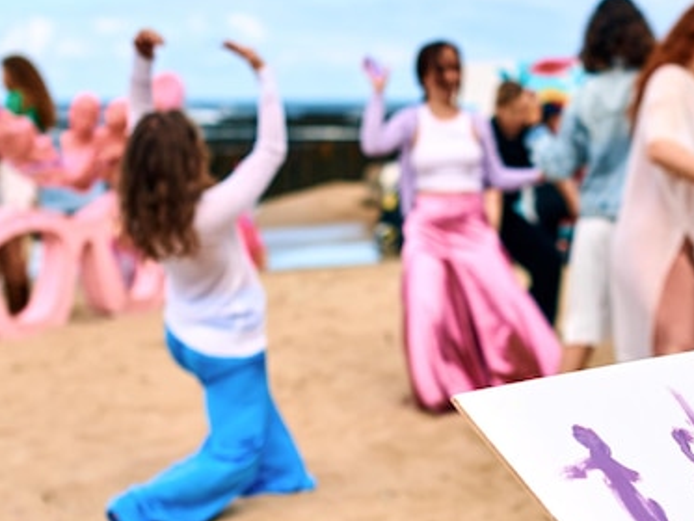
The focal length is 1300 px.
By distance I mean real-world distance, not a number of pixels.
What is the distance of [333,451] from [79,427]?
121 cm

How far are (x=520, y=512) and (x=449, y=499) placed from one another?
28cm

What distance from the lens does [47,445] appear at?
5.39 m

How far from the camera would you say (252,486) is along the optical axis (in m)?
4.55

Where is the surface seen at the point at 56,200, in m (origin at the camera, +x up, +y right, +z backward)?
(0.39, -1.90, -8.65)

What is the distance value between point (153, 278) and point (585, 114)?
4372 millimetres

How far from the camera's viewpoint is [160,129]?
4024 millimetres

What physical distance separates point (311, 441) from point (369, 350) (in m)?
1.89

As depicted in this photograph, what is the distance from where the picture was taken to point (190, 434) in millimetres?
5534

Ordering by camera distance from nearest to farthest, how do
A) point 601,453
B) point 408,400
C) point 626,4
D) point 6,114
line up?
point 601,453, point 626,4, point 408,400, point 6,114

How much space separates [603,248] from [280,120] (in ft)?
5.27

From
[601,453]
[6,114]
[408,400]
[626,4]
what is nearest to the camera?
[601,453]

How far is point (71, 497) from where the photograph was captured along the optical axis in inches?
183

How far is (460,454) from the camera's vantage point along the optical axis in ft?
16.5

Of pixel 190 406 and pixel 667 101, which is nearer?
pixel 667 101

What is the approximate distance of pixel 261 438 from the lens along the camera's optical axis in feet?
13.9

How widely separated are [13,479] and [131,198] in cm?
146

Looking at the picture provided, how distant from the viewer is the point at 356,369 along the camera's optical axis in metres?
6.70

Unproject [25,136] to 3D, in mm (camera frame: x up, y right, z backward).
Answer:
(718, -1870, -7723)

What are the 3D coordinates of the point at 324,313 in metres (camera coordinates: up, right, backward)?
(-0.35, -0.14, -8.49)

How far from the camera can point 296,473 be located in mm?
4595
